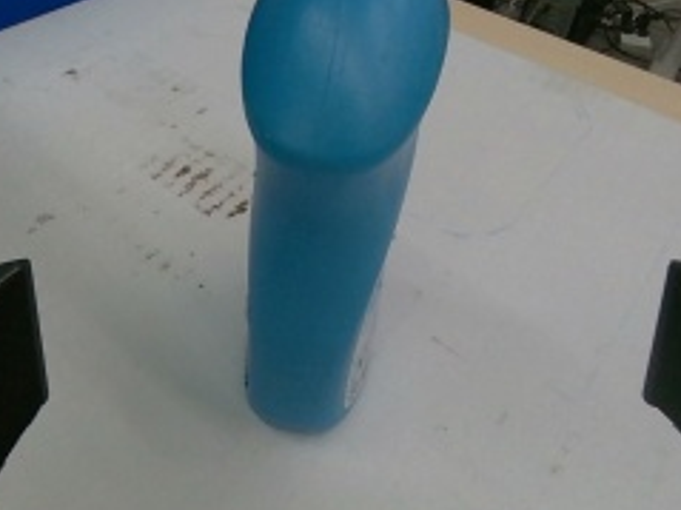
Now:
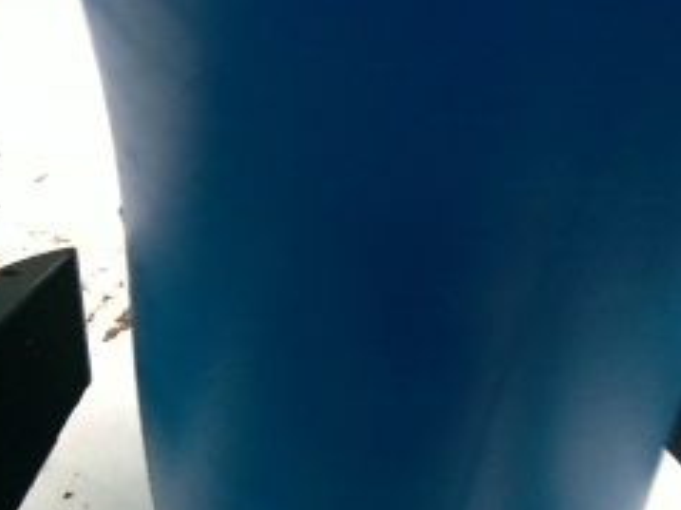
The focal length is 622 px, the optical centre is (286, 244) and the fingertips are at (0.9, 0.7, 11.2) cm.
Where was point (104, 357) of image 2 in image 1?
[226, 225]
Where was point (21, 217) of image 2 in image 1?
[187, 136]
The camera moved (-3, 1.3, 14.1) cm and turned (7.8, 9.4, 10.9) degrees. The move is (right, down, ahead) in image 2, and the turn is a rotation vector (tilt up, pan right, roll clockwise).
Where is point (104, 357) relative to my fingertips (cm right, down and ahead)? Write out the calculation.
Same point in image 1: (226, 225)
Lens distortion: small
Corrected for the turn = (226, 225) rotated by (-7.8, -9.4, -10.9) degrees = (126, 332)
Parallax in y = 332 - 357 = -25 px
Pixels from centre = 332 - 244 = 88 px
Depth = (focal length * move down - pixels from centre * move ahead) / parallax = (622 * 1.3 - 88 * 14.1) / (-25) = (808.6 - 1240.8) / (-25) = -432.2 / (-25) = 17.3 cm
Right of the camera = (x - centre x) * depth / focal length = (104 - 286) * 17.3 / 622 = -5.1 cm
Down from the camera = (y - centre y) * depth / focal length = (357 - 244) * 17.3 / 622 = 3.1 cm
Offset = (right, down, depth) - fingertips = (-5.1, 3.1, 17.3) - (0.9, 0.7, 11.2) = (-6.0, 2.4, 6.1) cm
Is that point where the fingertips would close? no
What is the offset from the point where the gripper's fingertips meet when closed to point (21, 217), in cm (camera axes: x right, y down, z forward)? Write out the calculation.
Same point in image 1: (187, 136)
Lens distortion: small
Corrected for the turn = (187, 136) rotated by (-7.8, -9.4, -10.9) degrees = (70, 250)
Parallax in x = 70 - 21 = 49 px
Pixels from centre = 70 - 286 = -216 px
Depth = (focal length * move right - pixels from centre * move ahead) / parallax = (622 * (-3) - (-216) * 14.1) / 49 = (-1866 - (-3045.6)) / 49 = 1179.6 / 49 = 24.1 cm
Right of the camera = (x - centre x) * depth / focal length = (21 - 286) * 24.1 / 622 = -10.3 cm
Down from the camera = (y - centre y) * depth / focal length = (217 - 244) * 24.1 / 622 = -1.0 cm
Offset = (right, down, depth) - fingertips = (-10.3, -1.0, 24.1) - (0.9, 0.7, 11.2) = (-11.2, -1.7, 12.9) cm
Is that point where the fingertips would close? no
